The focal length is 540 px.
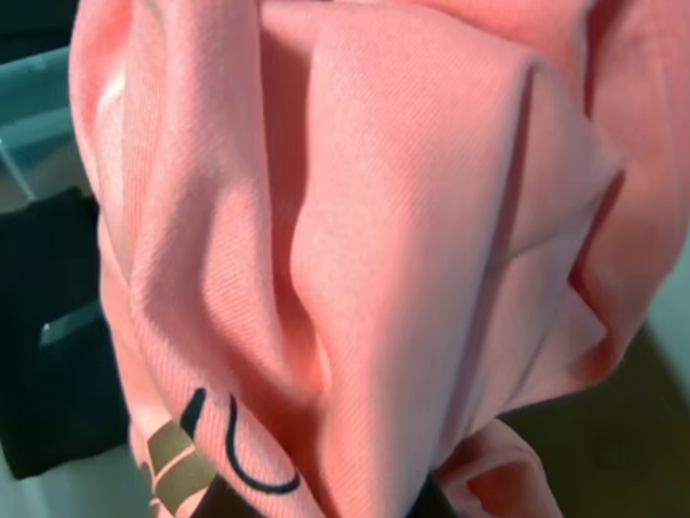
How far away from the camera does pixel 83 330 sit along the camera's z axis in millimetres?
336

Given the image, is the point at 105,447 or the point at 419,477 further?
the point at 105,447

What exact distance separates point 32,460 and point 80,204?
0.172 metres

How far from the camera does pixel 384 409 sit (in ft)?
0.227

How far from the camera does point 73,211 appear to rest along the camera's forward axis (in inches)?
14.15

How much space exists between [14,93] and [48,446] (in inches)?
8.53

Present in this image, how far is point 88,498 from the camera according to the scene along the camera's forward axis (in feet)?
1.162

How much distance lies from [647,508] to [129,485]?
40.2 cm

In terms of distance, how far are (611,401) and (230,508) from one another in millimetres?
469

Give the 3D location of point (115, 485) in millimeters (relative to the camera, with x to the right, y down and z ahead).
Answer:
(-157, 155, 359)

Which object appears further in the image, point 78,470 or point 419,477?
point 78,470

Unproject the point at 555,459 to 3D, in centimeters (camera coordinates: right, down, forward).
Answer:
(16.8, 16.0, 43.2)

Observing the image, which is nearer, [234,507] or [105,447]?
[234,507]

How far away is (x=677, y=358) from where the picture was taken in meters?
0.444

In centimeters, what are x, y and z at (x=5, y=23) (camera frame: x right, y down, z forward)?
(-25.5, -17.7, 39.4)

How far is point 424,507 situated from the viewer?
0.063m

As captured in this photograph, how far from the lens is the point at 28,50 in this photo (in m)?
0.391

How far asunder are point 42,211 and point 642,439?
0.499 m

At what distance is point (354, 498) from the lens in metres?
0.067

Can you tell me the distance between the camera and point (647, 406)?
1.512ft

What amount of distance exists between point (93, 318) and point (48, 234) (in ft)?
0.221
